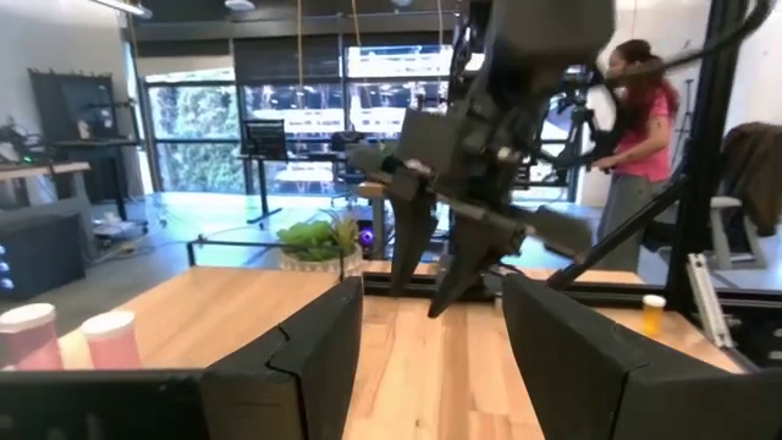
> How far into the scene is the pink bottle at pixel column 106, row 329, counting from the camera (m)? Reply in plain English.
Looks like 0.235 meters.
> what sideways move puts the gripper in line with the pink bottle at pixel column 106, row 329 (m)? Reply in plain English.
For the pink bottle at pixel column 106, row 329: 0.183 meters to the left.
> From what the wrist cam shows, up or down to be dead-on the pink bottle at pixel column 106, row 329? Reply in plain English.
Looks like down.
